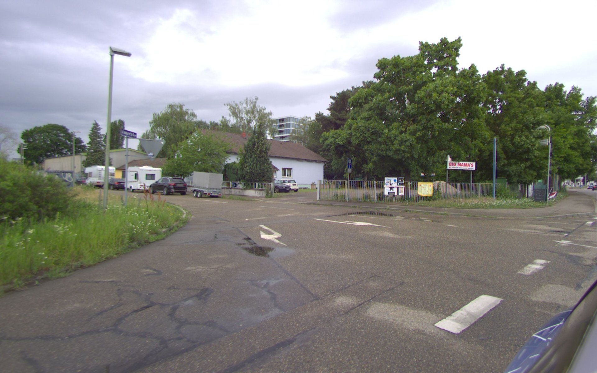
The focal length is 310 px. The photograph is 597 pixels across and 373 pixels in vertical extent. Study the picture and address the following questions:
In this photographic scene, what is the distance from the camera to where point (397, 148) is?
55.9ft

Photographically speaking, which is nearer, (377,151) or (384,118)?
(377,151)

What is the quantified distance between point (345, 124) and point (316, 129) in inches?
1748

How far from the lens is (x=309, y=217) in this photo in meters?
12.5

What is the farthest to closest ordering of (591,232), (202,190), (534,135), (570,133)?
(570,133)
(202,190)
(534,135)
(591,232)

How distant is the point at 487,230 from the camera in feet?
31.2

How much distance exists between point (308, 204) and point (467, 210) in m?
8.81

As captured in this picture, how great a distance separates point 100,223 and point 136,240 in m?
0.88

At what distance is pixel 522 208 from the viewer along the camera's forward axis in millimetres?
15603

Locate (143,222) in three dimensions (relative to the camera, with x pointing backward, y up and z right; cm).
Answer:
(-775, -96, -379)

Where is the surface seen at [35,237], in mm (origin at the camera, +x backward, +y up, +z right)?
(-5462, -924, -4578)

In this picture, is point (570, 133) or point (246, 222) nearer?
point (246, 222)

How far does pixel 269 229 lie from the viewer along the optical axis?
961cm

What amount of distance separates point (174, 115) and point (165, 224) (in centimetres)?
7205

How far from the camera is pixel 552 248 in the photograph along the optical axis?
7.12 meters

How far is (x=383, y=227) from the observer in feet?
32.5

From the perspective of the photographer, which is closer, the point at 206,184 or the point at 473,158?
the point at 473,158

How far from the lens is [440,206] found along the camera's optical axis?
16.4 meters

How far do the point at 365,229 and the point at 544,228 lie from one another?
223 inches

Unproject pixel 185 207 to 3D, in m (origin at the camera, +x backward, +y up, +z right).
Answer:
(-17.48, -1.33, -6.18)

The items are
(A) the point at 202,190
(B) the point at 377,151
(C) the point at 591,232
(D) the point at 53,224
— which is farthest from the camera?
(A) the point at 202,190

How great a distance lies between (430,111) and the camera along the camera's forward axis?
740 inches

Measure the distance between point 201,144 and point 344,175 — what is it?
54.8 ft
